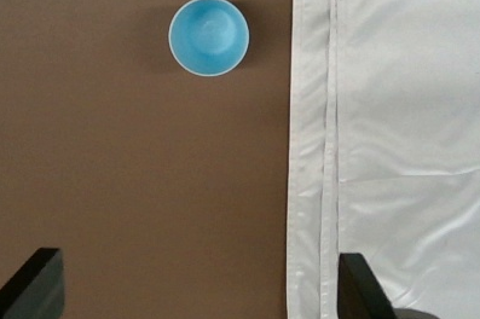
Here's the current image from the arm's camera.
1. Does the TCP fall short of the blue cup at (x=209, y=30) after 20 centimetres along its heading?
Yes.
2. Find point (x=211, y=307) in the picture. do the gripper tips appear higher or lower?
Higher.
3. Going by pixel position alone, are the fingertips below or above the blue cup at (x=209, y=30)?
Below.
